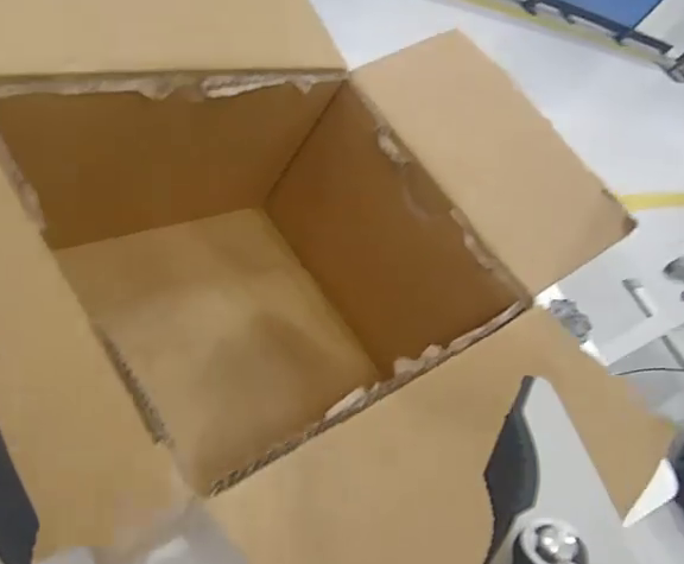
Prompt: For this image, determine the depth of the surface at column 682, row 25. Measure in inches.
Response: 185.0 in.

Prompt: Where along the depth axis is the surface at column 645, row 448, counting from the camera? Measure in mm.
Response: 361 mm.

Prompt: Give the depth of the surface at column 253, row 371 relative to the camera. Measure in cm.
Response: 44.9 cm.

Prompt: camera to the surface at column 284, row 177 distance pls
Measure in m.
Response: 0.548 m.

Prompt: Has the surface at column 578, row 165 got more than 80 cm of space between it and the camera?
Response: Nope.

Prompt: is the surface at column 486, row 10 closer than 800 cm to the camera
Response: Yep.

